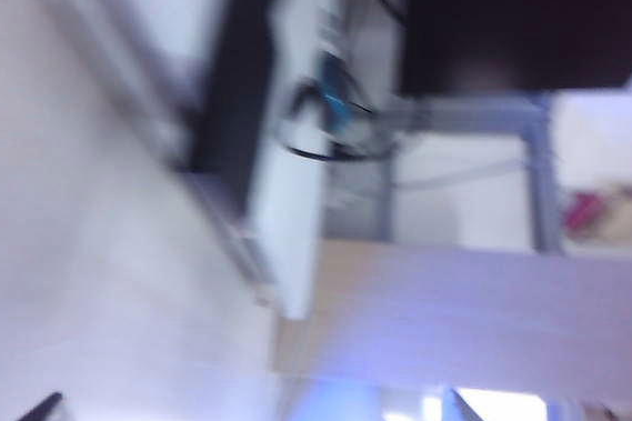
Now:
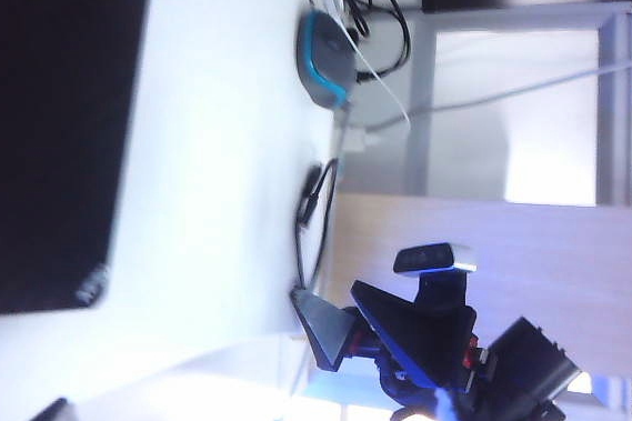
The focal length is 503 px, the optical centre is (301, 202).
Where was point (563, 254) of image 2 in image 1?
[511, 286]
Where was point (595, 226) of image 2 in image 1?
[533, 264]
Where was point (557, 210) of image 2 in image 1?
[502, 251]
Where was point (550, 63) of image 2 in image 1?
[487, 158]
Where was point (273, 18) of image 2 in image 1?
[307, 49]
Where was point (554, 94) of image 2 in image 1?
[492, 180]
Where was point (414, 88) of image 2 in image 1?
[383, 171]
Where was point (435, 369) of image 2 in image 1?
moved
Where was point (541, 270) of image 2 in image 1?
[494, 299]
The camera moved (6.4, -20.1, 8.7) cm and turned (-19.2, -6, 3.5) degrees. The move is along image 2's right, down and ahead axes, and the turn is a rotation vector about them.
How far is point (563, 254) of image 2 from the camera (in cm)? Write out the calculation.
Match in image 1: (511, 286)
Lens distortion: small
With the camera's turn undone = (511, 286) rotated by (19.2, 6, -3.5) degrees = (577, 100)
Shift in y = 100 - 254 = -154 px
Pixels from centre = 100 - 202 = -102 px
Depth = (focal length × move down - pixels from centre × move ahead) / shift = (503 × (-20.1) - (-102) × 8.7) / (-154) = (-10110.3 - (-887.4)) / (-154) = -9222.9 / (-154) = 59.9 cm
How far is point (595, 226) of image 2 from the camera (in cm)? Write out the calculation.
Match in image 1: (533, 264)
Lens distortion: small
With the camera's turn undone = (533, 264) rotated by (19.2, 6, -3.5) degrees = (605, 75)
Shift in y = 75 - 226 = -151 px
Pixels from centre = 75 - 202 = -127 px
Depth = (focal length × move down - pixels from centre × move ahead) / shift = (503 × (-20.1) - (-127) × 8.7) / (-151) = (-10110.3 - (-1104.9)) / (-151) = -9005.4 / (-151) = 59.6 cm
